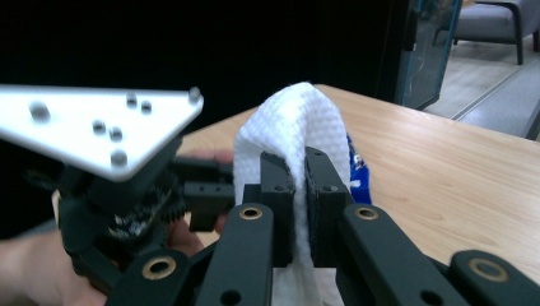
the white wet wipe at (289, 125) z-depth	10.5 centimetres
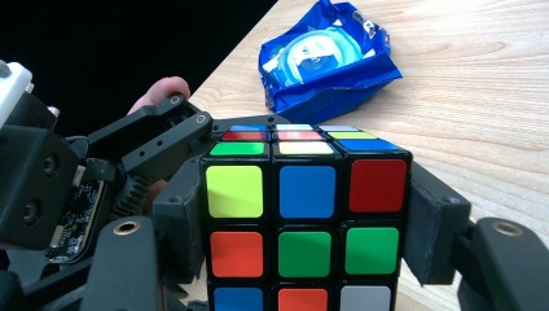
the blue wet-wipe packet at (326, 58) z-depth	28.9 centimetres
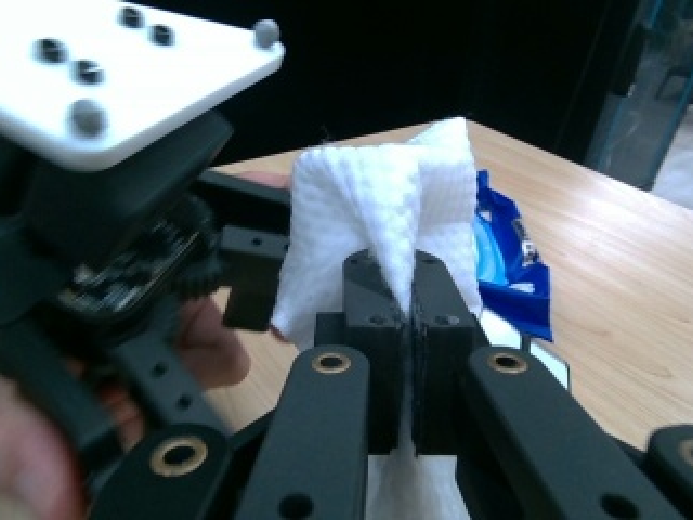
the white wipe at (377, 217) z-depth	11.5 centimetres
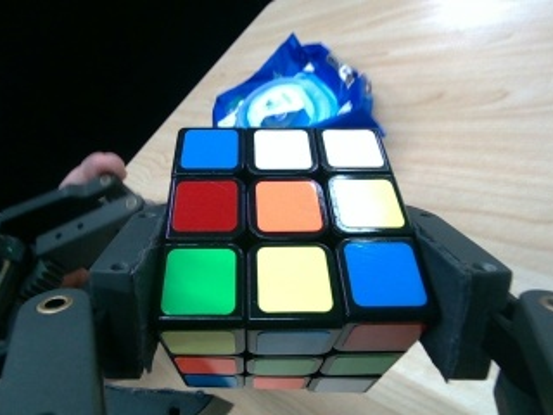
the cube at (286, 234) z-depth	8.5 centimetres
